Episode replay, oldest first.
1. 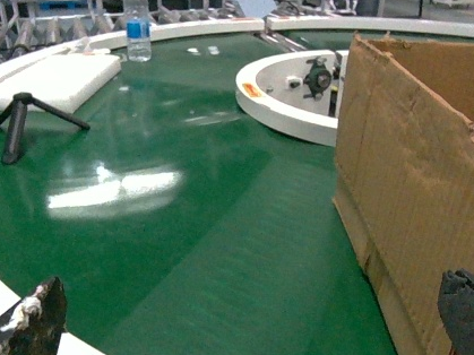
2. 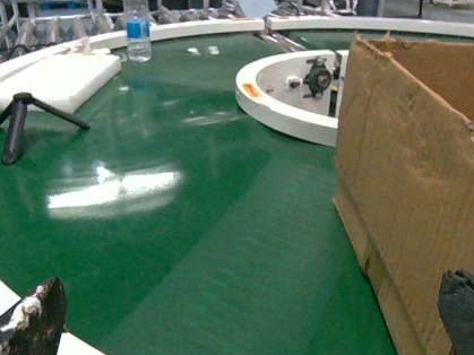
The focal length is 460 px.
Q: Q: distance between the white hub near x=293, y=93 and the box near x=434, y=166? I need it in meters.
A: 0.859
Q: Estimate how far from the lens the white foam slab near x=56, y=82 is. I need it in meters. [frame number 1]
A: 0.923
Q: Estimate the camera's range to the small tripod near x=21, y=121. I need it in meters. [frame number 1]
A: 0.695
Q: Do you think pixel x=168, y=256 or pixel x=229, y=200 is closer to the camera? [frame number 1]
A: pixel x=168, y=256
